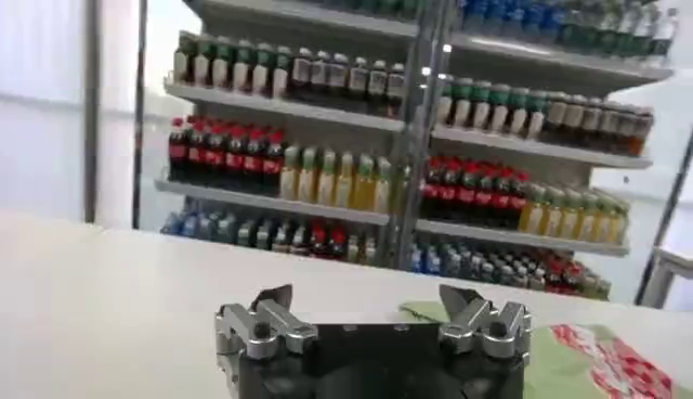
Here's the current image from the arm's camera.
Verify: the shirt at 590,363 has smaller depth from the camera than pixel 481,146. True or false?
true

